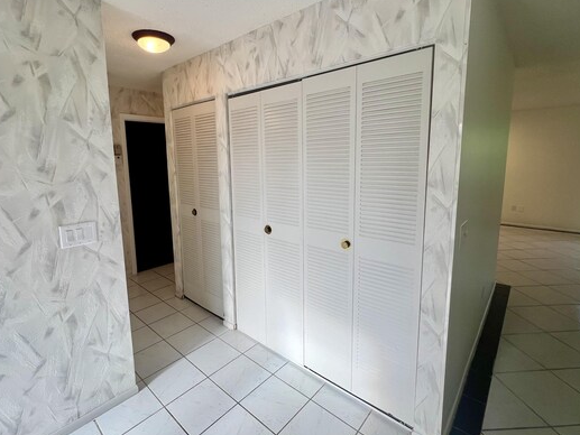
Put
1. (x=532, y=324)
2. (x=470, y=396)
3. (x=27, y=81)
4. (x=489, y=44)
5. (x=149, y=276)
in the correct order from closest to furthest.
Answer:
(x=27, y=81)
(x=489, y=44)
(x=470, y=396)
(x=532, y=324)
(x=149, y=276)

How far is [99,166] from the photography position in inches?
58.7

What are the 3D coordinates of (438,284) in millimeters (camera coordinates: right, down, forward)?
(715, 318, 1402)

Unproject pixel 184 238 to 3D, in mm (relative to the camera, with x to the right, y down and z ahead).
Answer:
(-1143, 212, 2861)

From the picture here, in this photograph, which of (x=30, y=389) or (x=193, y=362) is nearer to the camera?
(x=30, y=389)

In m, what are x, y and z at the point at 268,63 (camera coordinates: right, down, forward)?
(-0.15, -1.08, 1.81)

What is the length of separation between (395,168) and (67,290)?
190 centimetres

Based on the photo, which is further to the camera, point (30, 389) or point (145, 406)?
point (145, 406)

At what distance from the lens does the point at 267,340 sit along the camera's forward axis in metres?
2.29

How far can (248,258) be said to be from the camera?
2.28 m

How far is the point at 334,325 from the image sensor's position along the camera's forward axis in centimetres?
184

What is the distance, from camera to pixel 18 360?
1.33 m

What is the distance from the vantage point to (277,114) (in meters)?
1.85

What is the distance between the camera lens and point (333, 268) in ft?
5.81

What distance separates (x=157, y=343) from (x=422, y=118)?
8.39 ft

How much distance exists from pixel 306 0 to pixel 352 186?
1.12 m

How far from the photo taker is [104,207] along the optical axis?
154 centimetres

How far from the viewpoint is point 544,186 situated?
5.94 metres

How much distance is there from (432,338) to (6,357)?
6.96 ft

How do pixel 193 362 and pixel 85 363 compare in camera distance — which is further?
pixel 193 362

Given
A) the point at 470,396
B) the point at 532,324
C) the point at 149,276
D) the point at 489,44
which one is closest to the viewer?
the point at 489,44

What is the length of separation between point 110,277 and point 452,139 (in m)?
2.00

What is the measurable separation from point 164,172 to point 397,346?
11.9ft
